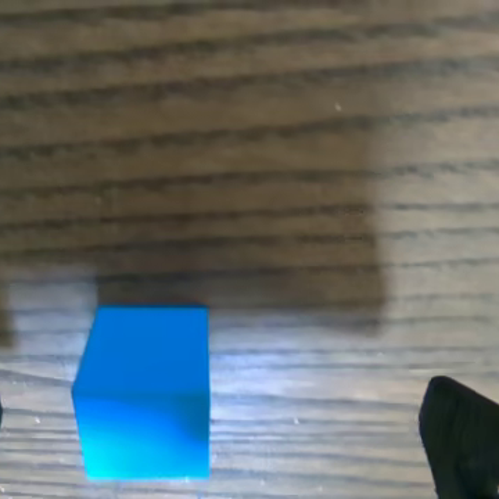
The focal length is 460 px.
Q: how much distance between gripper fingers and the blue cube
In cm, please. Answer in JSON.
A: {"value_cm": 1.8}
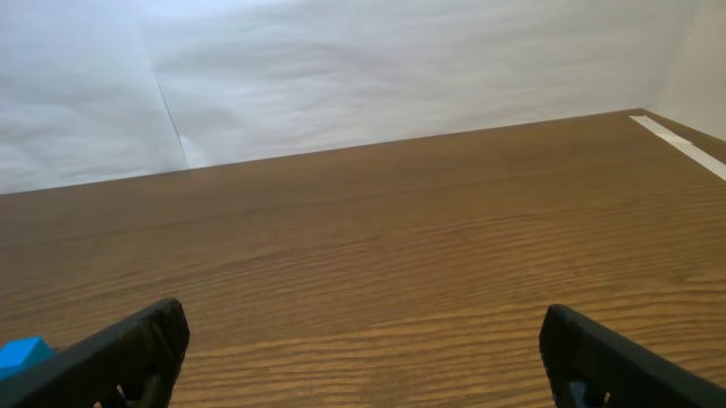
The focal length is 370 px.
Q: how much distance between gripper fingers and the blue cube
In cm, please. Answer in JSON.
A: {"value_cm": 33.9}
